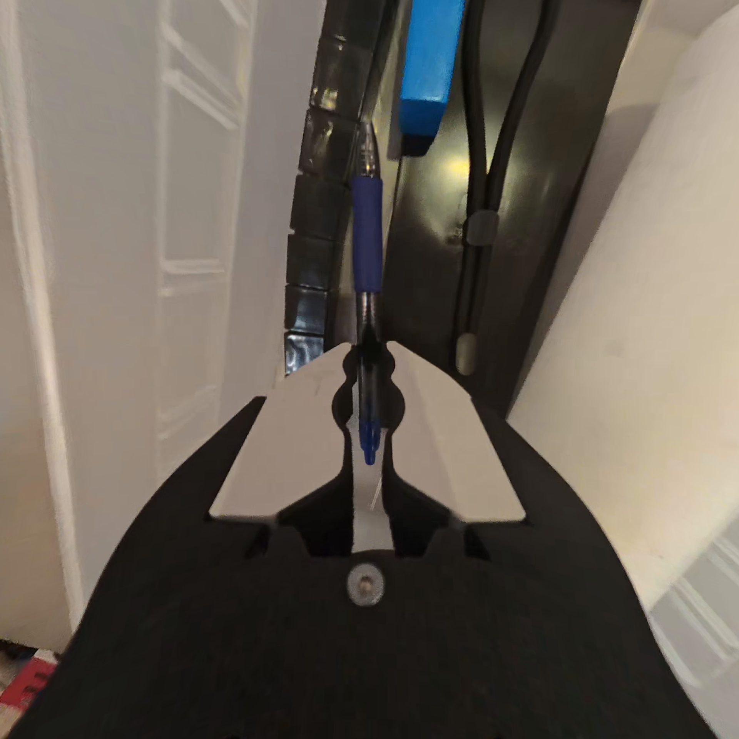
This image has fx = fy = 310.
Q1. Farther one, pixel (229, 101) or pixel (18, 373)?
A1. pixel (18, 373)

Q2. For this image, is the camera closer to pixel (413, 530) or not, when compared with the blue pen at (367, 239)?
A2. Yes.

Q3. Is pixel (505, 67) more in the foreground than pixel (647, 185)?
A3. No.

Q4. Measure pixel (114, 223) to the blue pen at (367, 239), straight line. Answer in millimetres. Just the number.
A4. 78

